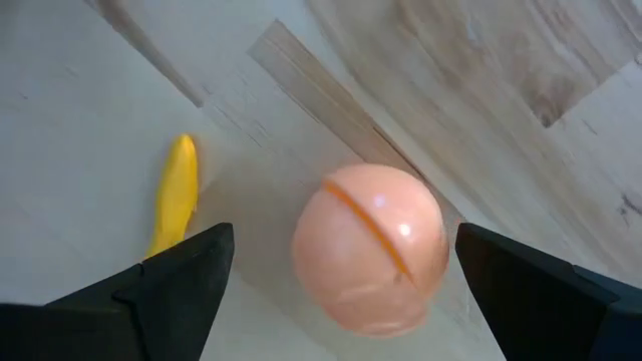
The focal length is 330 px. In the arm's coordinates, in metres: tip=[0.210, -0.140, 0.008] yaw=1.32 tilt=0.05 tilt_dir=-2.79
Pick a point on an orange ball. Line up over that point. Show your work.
Orange ball: pixel (370, 249)
Where the gripper would land: (353, 240)
Gap right in the picture ≈ 0.004 m
Gap up in the picture ≈ 0.005 m, after correcting for the viewing angle (in raw pixels, the point is below the landing spot)
Picture right, in the arm's axes = (cos(yaw), sin(yaw)) = (cos(1.32), sin(1.32)) = (0.248, 0.969)
Picture up, in the arm's axes = (-sin(yaw), cos(yaw)) = (-0.969, 0.248)
Move = gap right * picture right + gap up * picture up = 0.004 * (0.248, 0.969) + 0.005 * (-0.969, 0.248) = (-0.004, 0.005) m
New position = tip + move = (0.210, -0.140) + (-0.004, 0.005) = (0.206, -0.135) m
Distance to move = sqrt((-0.004)^2 + 0.005^2) = 0.006 m
Lined up to begin with (within 0.02 m)? 0.006 < 0.02, so yes
